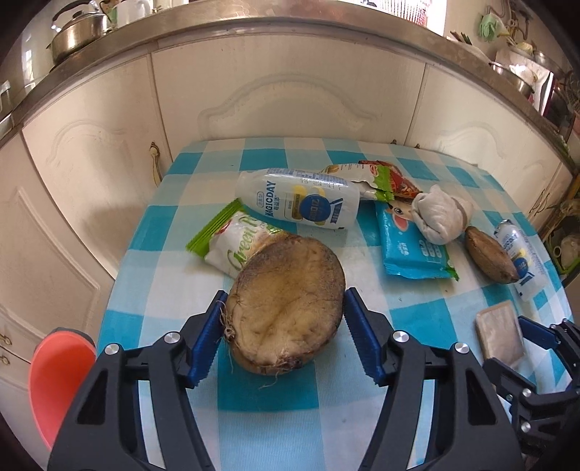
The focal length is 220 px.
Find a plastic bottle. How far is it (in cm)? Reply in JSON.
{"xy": [303, 196], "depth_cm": 15.7}
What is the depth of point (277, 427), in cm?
8.6
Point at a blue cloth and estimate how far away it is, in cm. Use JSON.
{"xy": [313, 417], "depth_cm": 9.0}
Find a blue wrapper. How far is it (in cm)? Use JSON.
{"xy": [409, 255], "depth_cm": 15.1}
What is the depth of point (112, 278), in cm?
61.7
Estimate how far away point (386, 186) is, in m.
0.19
